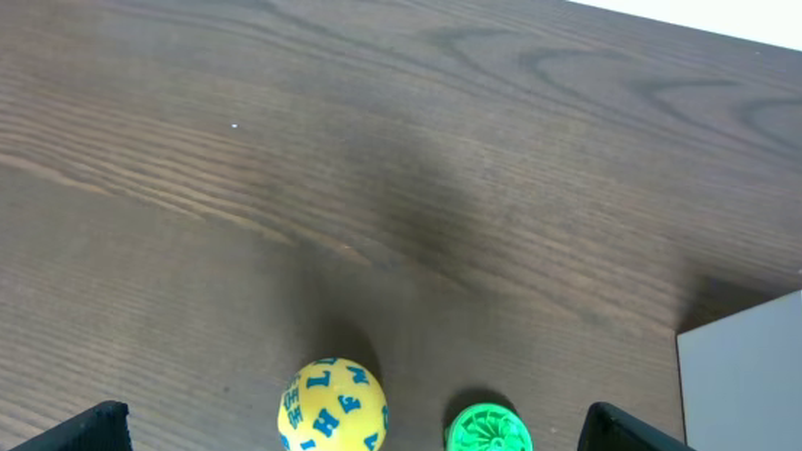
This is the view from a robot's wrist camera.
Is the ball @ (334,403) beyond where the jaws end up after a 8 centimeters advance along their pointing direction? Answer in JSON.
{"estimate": true}

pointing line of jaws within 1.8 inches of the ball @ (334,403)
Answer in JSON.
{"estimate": false}

